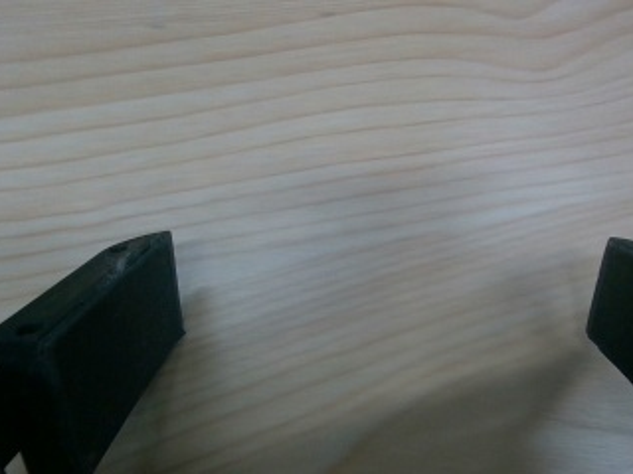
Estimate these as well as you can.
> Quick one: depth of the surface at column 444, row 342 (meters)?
It's roughly 0.097 meters from the lens.
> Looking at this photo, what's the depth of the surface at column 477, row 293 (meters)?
The depth is 0.102 meters.
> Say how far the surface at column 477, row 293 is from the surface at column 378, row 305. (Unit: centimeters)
approx 2.4 centimeters
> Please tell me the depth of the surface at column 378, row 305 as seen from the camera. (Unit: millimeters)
101 millimeters or so.
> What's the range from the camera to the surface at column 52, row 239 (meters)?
0.111 meters, roughly.
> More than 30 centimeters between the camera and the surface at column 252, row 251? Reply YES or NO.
NO
